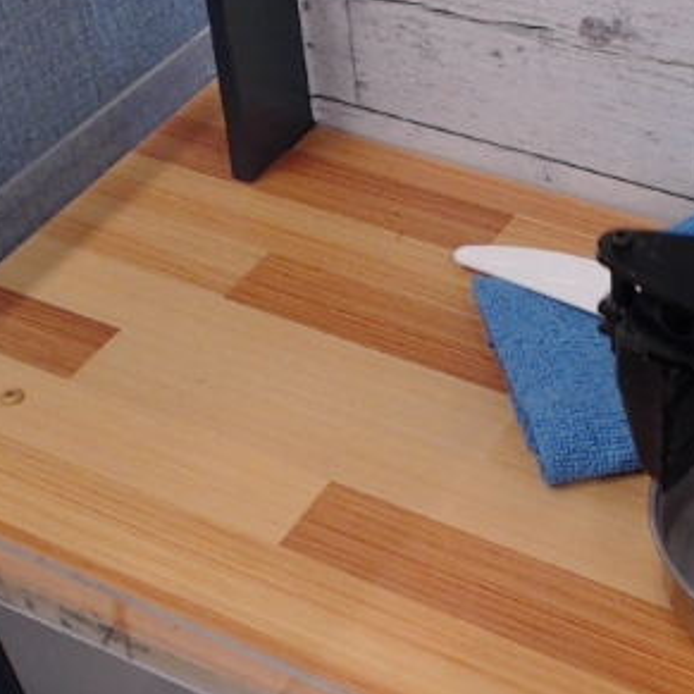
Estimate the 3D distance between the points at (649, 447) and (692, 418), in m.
0.014
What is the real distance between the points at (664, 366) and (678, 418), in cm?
2.5
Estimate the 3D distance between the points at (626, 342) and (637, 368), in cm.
0.8
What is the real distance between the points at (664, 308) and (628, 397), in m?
0.026
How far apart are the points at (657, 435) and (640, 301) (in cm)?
3.6
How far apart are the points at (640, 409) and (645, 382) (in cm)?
1.1
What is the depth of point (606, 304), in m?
0.360
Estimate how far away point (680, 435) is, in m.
0.373
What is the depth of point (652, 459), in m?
0.374
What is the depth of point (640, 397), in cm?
35.8
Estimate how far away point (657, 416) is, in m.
0.359
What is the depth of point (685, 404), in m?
0.367
